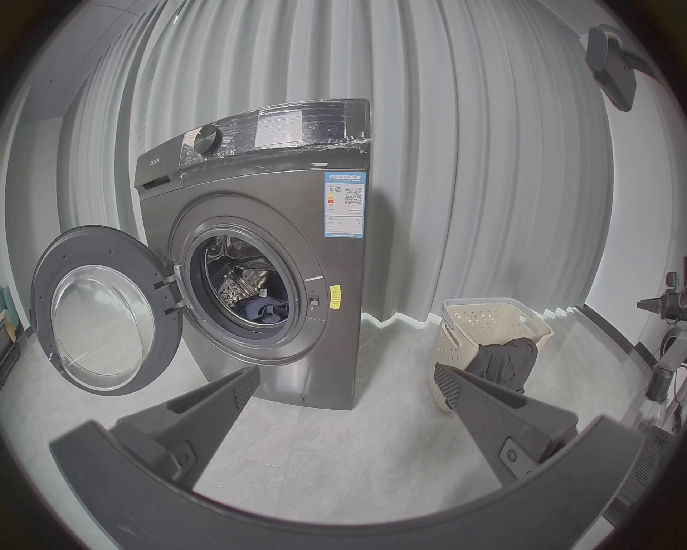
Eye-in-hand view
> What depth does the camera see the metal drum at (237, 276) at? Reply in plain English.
Relative to the camera, the metal drum at (237, 276) sits at a depth of 29 inches.
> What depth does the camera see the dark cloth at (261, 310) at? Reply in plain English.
Relative to the camera, the dark cloth at (261, 310) sits at a depth of 22 inches.
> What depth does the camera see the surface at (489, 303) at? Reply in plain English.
Relative to the camera, the surface at (489, 303) sits at a depth of 24 inches.
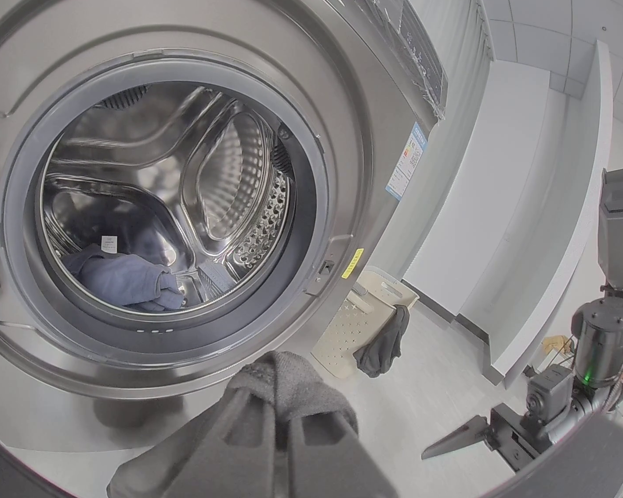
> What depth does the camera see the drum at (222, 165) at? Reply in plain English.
Relative to the camera, the drum at (222, 165) sits at a depth of 18 inches.
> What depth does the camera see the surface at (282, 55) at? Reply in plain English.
Relative to the camera, the surface at (282, 55) sits at a depth of 6 inches.
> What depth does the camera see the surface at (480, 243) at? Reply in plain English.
Relative to the camera, the surface at (480, 243) sits at a depth of 77 inches.
